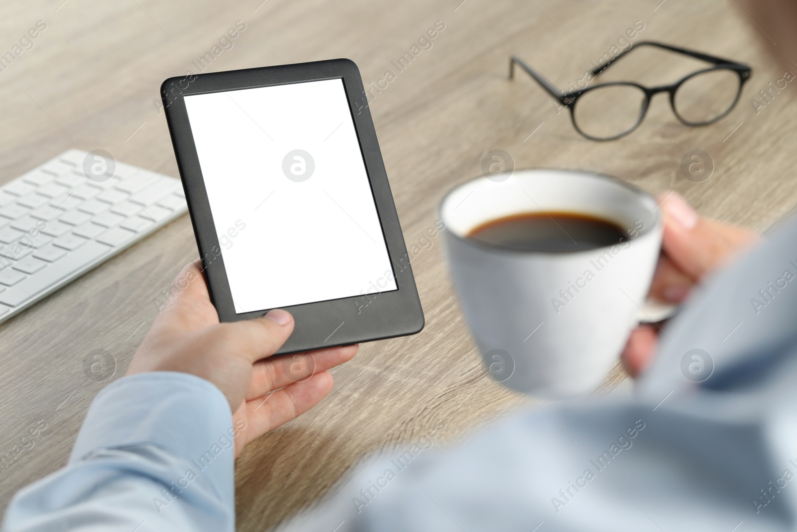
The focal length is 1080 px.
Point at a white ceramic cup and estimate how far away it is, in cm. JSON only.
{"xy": [552, 289], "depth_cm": 42.9}
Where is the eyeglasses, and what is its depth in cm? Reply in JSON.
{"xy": [636, 98], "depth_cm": 85.6}
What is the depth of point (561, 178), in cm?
46.6
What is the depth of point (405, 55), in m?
0.92
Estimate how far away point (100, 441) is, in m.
0.50
